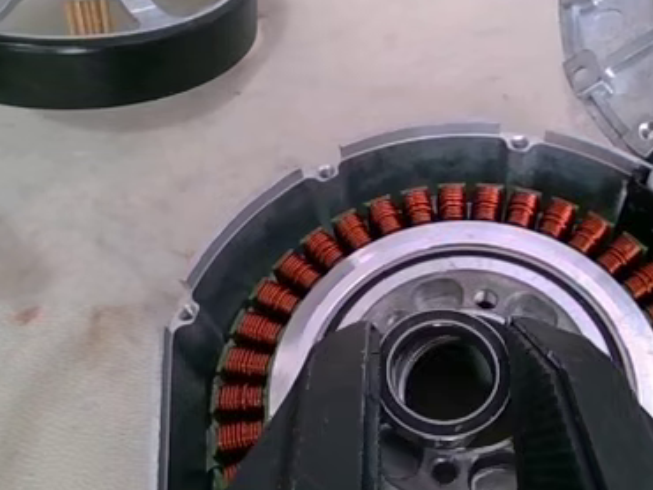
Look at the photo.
> I need to know which is nearer the camera, pixel x=80, y=97 or pixel x=599, y=97.
pixel x=599, y=97
> What's the distance from my viewpoint to pixel x=277, y=363? Give it in centimeters.
11.0 cm
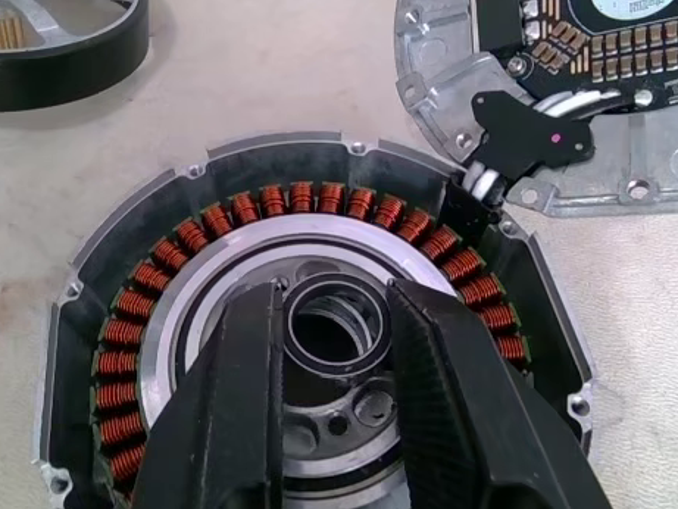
> What's the distance from my viewpoint to pixel x=427, y=53? Give it in centimeters.
12.5 cm
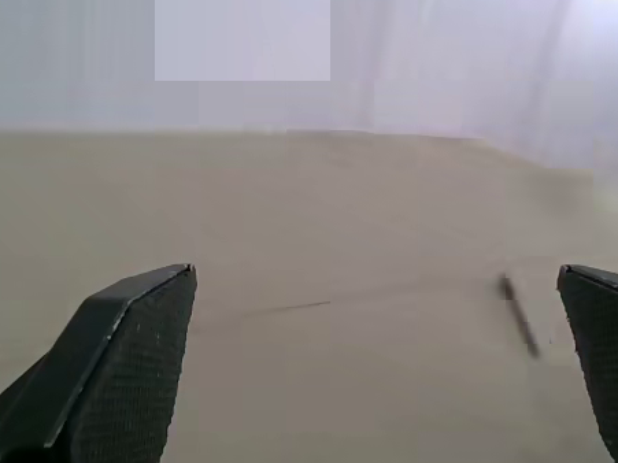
> What's the distance from my viewpoint to pixel x=156, y=355? Give it in centimeters.
8.4 cm
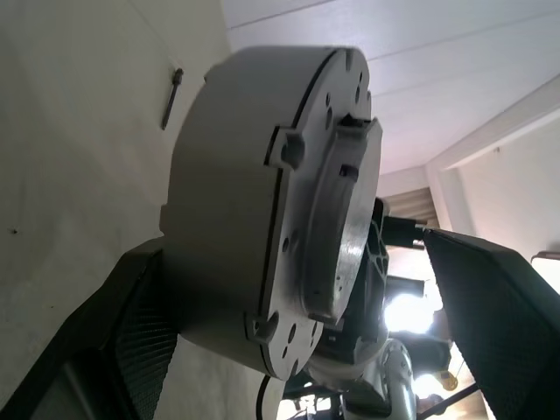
> What's the distance from my viewpoint to pixel x=170, y=314? Give it in centimeters.
7.8 cm
